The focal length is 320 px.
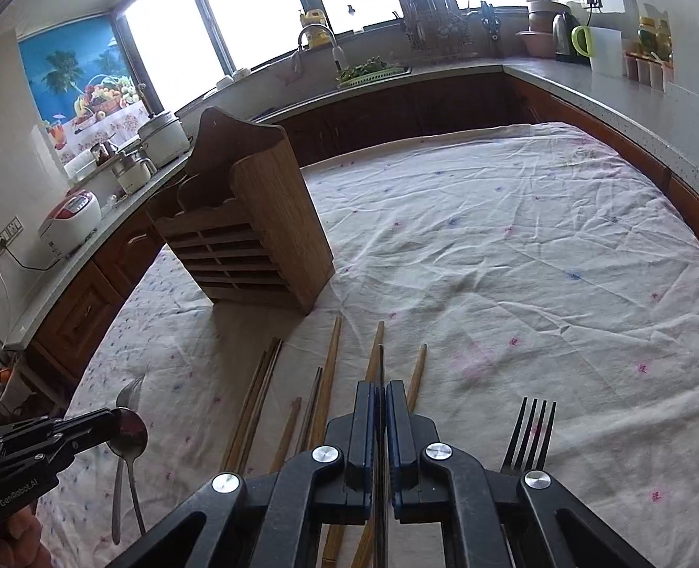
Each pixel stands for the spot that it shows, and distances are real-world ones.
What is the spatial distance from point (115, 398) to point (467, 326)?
1.219 ft

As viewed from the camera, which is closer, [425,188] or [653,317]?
[653,317]

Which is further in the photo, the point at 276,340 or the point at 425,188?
the point at 425,188

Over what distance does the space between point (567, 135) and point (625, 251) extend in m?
0.28

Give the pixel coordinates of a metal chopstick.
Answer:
(381, 366)

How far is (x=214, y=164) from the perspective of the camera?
27.1 centimetres

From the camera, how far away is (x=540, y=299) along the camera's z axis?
0.20 meters

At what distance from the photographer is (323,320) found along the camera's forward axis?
0.854ft

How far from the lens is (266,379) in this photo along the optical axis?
23.1cm

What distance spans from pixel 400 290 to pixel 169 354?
0.809ft

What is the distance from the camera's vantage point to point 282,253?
24.2cm

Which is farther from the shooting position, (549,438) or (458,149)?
(458,149)

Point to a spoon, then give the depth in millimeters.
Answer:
(130, 431), 159 millimeters

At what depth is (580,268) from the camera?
0.674 ft

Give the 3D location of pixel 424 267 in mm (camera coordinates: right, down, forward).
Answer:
(63, -14, 266)

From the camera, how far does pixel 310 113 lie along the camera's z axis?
1.15 m

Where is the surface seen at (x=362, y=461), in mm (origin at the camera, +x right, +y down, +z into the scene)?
(2, 43, 70)

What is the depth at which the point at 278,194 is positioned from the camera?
0.757ft

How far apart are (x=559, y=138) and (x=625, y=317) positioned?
0.34 metres
